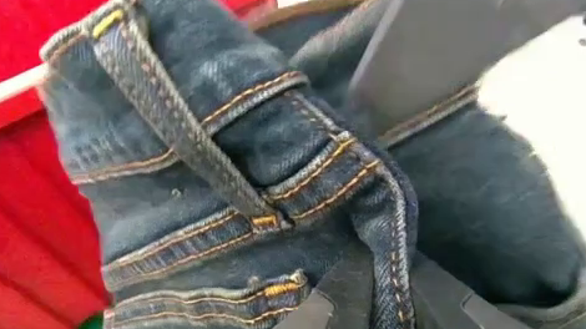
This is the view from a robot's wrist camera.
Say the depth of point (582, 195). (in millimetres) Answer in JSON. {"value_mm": 308}
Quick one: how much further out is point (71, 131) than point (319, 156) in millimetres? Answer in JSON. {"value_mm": 25}
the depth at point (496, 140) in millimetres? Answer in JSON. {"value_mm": 99}
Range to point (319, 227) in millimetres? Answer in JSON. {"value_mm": 103}
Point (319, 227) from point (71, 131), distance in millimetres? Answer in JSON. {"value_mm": 76}
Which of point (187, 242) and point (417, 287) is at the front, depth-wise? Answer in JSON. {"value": "point (417, 287)"}
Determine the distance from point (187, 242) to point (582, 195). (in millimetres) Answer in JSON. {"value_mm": 331}
